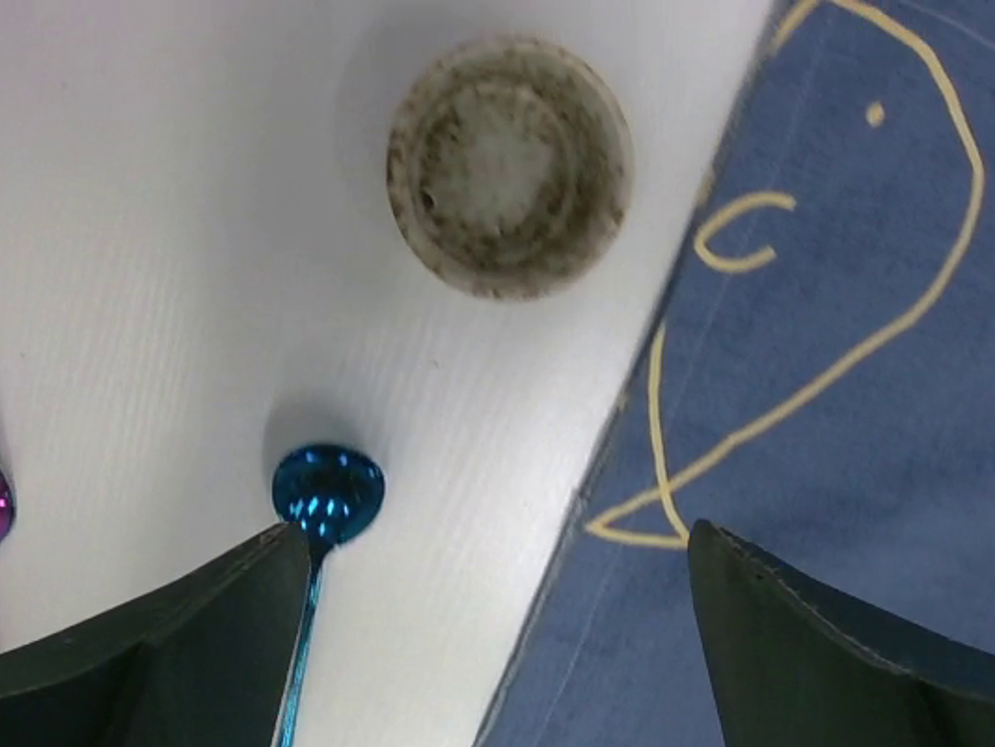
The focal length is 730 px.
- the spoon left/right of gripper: left
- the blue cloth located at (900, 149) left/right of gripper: right
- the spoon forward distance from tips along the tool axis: 65 millimetres
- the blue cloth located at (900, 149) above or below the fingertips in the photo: above
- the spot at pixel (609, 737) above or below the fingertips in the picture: below
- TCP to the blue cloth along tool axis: 169 millimetres
